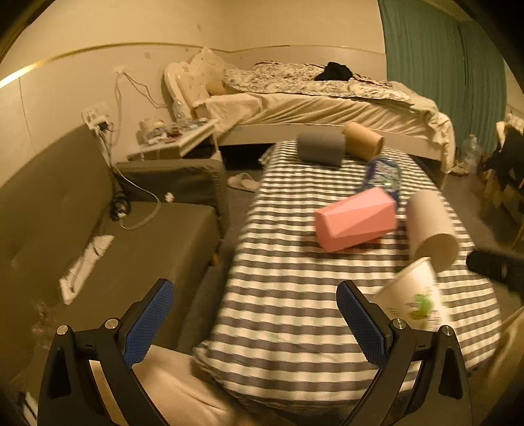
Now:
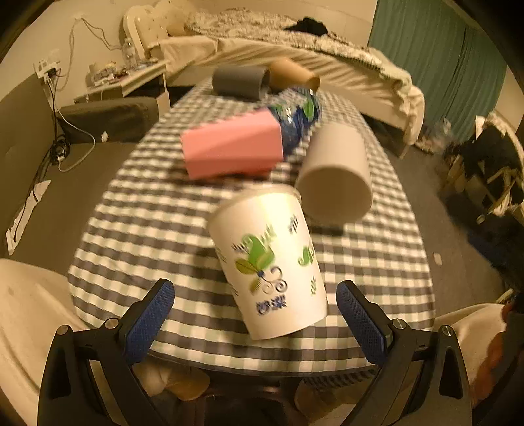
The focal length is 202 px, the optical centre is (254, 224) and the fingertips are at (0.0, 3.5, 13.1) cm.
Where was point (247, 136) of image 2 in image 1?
[374, 214]
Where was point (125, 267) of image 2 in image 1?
[290, 338]
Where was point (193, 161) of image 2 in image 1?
[337, 237]
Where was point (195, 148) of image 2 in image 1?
[339, 227]
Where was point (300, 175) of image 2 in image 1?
[416, 243]
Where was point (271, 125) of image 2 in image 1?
[389, 202]
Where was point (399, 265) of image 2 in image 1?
[474, 293]
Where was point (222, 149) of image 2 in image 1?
[358, 226]
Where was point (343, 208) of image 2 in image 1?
[442, 261]
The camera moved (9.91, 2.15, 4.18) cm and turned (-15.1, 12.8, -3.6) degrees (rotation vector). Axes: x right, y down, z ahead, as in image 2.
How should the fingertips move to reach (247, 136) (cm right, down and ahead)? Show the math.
Match in image 1: (374, 214)
Lens distortion: too large to triangulate
Estimated depth ~ 17.3 cm
Right of the camera ~ -0.7 cm
Down from the camera ~ -8.1 cm
From the fingertips = (right, down, depth) - fingertips = (-0.7, -8.1, 17.3) - (0.0, 3.5, 13.1) = (-0.7, -11.6, 4.2) cm
Between the fingers? no
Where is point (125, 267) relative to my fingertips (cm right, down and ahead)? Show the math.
Match in image 1: (290, 338)
Lens distortion: too large to triangulate
Estimated depth ~ 14.4 cm
Right of the camera ~ -11.0 cm
Down from the camera ~ 3.7 cm
From the fingertips = (right, down, depth) - fingertips = (-11.0, 3.7, 14.4) - (0.0, 3.5, 13.1) = (-11.0, 0.2, 1.3) cm
Between the fingers? no
